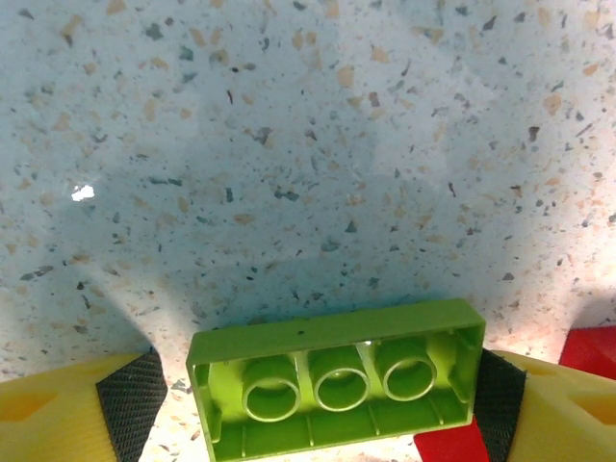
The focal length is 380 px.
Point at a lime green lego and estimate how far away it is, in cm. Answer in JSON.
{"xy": [367, 374], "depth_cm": 8.5}
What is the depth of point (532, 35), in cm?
7.2
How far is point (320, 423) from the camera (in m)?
0.093
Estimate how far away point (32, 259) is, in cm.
7.7
